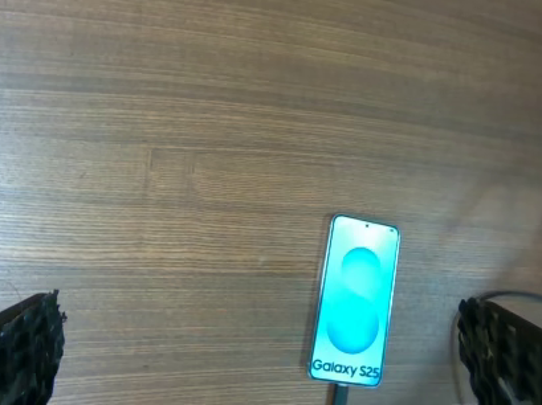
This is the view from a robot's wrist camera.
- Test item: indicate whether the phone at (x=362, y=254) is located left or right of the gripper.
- right
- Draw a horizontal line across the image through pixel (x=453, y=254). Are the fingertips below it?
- yes
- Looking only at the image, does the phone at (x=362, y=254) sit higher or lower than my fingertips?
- higher
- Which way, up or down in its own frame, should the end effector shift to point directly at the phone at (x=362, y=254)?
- down
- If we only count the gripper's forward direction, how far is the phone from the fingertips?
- approx. 0.253 m
